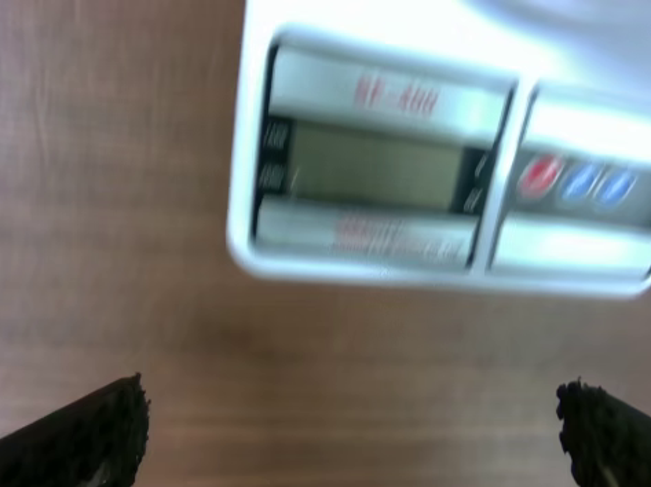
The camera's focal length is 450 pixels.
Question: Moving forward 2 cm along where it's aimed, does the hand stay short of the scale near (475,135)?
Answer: yes

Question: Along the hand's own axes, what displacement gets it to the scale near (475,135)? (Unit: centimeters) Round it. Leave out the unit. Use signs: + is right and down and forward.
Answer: (3, -5, 6)

